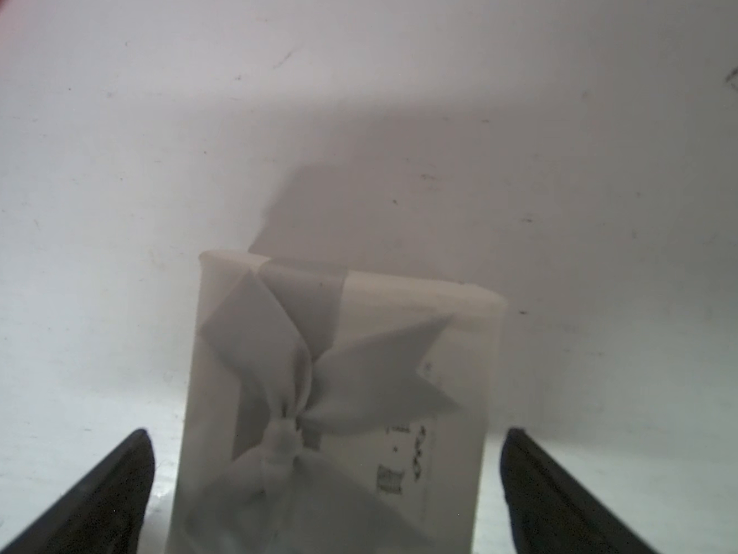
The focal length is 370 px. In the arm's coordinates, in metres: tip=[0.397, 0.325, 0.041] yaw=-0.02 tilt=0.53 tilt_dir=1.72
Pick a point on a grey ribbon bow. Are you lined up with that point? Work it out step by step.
Grey ribbon bow: pixel (288, 414)
Where the gripper would land: (329, 449)
Gap right in the picture ≈ -0.007 m
Gap up in the picture ≈ 0.013 m
Picture right, in the arm's axes = (cos(yaw), sin(yaw)) = (cos(-0.02), sin(-0.02)) = (1.000, -0.020)
Picture up, in the arm's axes = (-sin(yaw), cos(yaw)) = (0.020, 1.000)
Move = gap right × picture right + gap up × picture up = -0.007 × (1.000, -0.020) + 0.013 × (0.020, 1.000) = (-0.007, 0.013) m
Goal = tip + move = (0.397, 0.325) + (-0.007, 0.013) = (0.390, 0.338) m
Length of the move = √((-0.007)² + 0.013²) = 0.015 m
Lined up (within 0.02 m)? 0.015 < 0.02, so yes
